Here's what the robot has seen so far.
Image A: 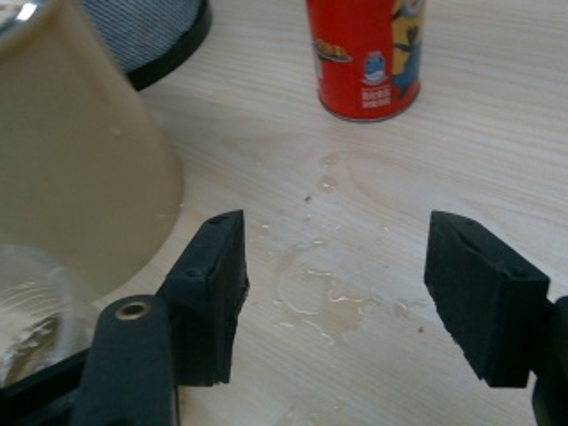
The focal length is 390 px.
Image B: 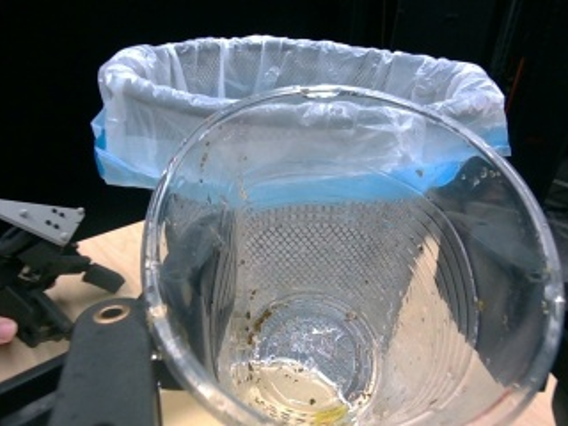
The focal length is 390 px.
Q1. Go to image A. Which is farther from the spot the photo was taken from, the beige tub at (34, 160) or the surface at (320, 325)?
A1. The surface at (320, 325).

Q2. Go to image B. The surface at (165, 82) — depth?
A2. 284 mm.

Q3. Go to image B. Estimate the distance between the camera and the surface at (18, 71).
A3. 1012 mm.

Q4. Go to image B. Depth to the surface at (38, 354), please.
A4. 376 mm.

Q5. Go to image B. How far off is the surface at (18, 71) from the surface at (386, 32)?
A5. 1323 mm.

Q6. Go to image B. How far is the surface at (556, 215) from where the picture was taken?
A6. 1851 mm.

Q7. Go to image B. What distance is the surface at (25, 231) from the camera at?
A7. 334 mm.

